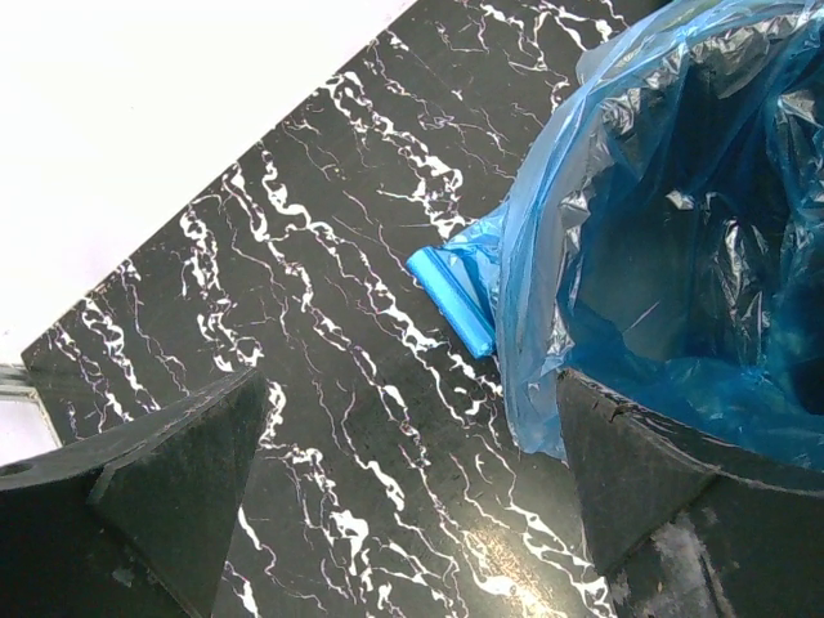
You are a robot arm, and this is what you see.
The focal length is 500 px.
the small blue trash bag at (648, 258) offset left or right of the fingertips (centimeters; use signs: + is left) = -14.2
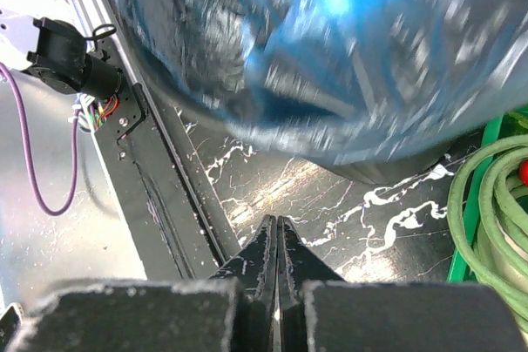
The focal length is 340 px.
the green tray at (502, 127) offset left or right of the fingertips (centimeters; use signs: + is left) = -21.2
